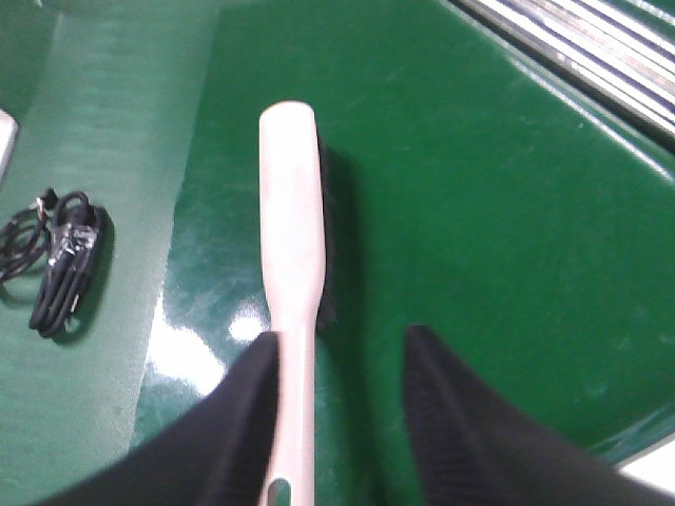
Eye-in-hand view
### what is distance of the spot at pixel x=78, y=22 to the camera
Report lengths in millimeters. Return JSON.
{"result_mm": 487}

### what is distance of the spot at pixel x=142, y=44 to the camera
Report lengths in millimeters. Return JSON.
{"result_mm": 464}

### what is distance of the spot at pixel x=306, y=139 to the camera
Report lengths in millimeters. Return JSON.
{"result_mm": 328}

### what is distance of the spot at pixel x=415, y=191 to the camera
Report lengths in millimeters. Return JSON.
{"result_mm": 367}

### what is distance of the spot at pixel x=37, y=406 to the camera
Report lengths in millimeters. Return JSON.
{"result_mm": 334}

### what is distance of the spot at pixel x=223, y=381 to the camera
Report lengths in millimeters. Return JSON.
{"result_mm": 92}

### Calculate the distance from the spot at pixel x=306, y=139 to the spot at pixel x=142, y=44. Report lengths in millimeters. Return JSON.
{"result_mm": 231}

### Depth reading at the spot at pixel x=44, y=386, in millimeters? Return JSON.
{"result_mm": 340}

